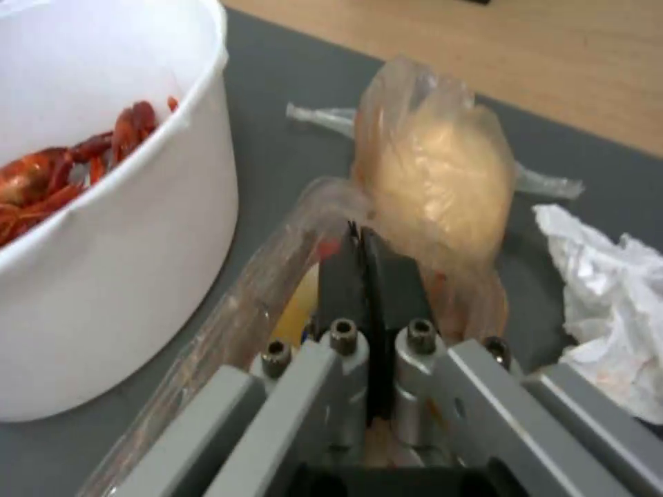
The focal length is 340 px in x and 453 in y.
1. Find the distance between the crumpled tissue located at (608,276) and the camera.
around 6.0 in
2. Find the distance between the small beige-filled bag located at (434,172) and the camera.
around 6.7 in
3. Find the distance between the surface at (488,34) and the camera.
around 13.3 in
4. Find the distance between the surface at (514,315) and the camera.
around 7.0 in
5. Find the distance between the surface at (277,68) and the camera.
around 13.5 in
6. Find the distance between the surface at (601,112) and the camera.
around 10.3 in
